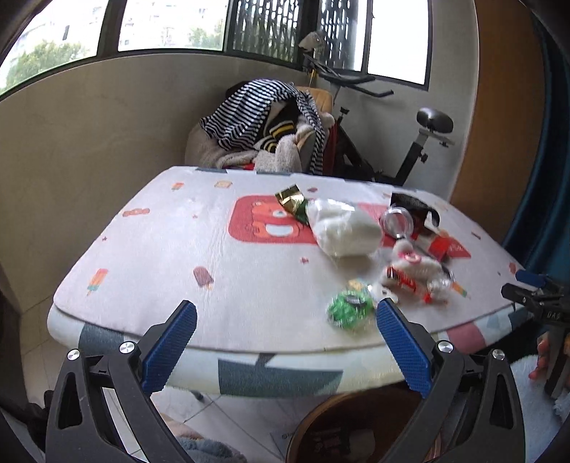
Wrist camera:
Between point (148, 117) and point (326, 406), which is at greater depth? point (148, 117)
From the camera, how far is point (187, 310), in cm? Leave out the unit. 9.9
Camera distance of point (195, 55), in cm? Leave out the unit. 77.7
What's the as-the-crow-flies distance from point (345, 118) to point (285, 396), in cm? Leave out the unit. 158.2
